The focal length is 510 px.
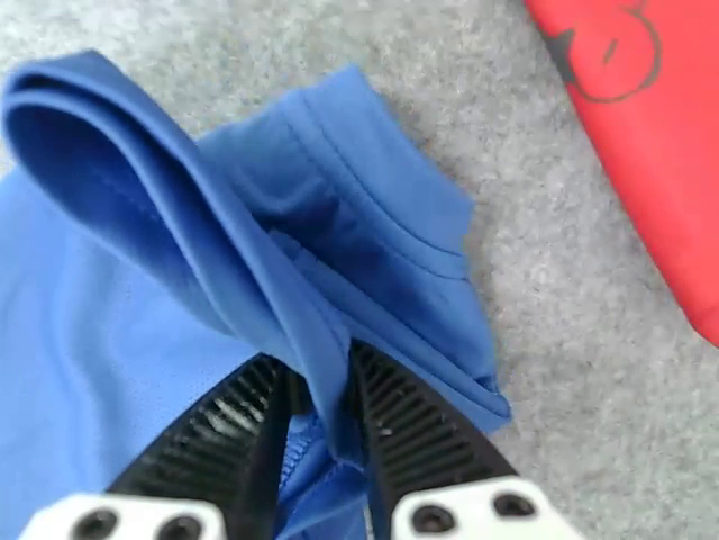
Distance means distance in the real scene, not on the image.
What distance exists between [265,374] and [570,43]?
121 millimetres

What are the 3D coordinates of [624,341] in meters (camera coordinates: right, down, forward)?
(0.093, 0.026, 0.173)

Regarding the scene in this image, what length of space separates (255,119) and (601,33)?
3.88 inches

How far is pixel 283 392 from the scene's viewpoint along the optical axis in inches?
4.40

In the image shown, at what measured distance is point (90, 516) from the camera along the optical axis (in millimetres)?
72

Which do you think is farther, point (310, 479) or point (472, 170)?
point (472, 170)

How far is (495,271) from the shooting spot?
168 mm

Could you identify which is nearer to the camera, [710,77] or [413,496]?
[413,496]

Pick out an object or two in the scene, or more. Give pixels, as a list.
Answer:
- blue shirt [136,271]

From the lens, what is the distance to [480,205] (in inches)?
6.45

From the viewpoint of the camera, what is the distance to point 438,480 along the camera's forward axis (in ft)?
0.27

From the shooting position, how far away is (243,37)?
0.15 m

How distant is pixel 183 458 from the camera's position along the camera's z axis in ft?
0.28

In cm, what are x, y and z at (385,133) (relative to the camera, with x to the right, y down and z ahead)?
(1.1, -3.7, 14.3)

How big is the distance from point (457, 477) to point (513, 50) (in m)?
0.13

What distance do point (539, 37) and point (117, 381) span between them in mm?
164

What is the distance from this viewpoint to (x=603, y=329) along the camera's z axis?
0.17 metres
